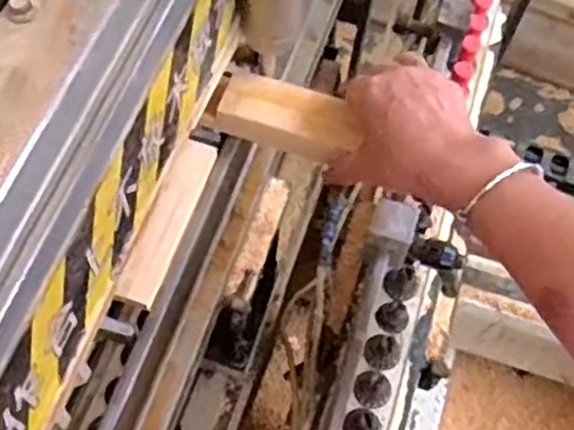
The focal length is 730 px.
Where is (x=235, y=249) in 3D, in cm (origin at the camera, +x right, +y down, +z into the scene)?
(-4.7, 3.2, 67.5)

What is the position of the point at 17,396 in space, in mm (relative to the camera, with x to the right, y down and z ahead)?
(-121, 82, 329)

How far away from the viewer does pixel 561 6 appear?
151.7 cm

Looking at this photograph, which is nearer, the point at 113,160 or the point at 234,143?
the point at 113,160

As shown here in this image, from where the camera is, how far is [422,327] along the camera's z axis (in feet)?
2.141

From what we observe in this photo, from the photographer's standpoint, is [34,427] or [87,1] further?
[34,427]

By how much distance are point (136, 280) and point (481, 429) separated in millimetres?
1046

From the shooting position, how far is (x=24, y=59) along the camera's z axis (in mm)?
270

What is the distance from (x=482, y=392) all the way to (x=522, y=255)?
105.9 cm

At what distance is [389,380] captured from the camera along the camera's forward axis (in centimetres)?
59.2

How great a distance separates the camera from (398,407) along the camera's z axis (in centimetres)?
60.2

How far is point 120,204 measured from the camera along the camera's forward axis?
384 mm

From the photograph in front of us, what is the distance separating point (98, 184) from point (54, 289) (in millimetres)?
52

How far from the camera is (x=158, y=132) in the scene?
40.5cm

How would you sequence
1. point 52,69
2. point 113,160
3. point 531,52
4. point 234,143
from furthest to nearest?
point 531,52 > point 234,143 > point 113,160 > point 52,69

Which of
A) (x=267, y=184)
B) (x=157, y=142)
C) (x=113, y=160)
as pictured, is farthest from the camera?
(x=267, y=184)

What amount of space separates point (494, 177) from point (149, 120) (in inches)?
7.68

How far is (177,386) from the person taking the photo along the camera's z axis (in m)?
0.615

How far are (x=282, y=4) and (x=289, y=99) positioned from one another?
74 millimetres

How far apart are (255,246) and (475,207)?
1.035 feet

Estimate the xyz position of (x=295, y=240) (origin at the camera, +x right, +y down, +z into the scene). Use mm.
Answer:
(12, 36, 1023)

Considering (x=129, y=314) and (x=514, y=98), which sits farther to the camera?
(x=514, y=98)

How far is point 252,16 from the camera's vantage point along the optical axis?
0.480m
